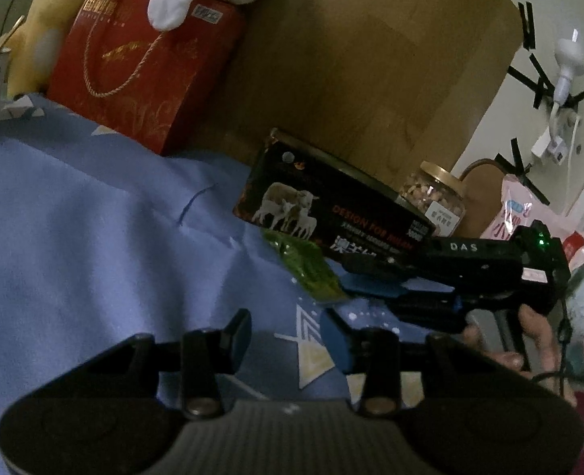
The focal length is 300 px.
Input: is there a small green snack packet here
Yes or no?
Output: Yes
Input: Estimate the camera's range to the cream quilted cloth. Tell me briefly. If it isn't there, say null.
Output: null
Input: Check whether the camera can see a pink snack bag. Yes or no?
Output: Yes
Input: Which sits further from the lens, pixel column 270, row 187 or pixel column 239, row 295? Tell me briefly.
Output: Pixel column 270, row 187 is farther.
Input: distance pixel column 203, row 217 and pixel column 281, row 290
Tell me briefly.
Output: My estimate is 8.8 centimeters.
Input: The red gift bag @ column 139, row 74 or pixel column 188, row 117, which one's closer? Tell me briefly. If it isn't there, say null.
Output: The red gift bag @ column 139, row 74 is nearer.
Input: Where in the image can you see a blue cloth? If it isn't there, say null.
Output: column 82, row 251
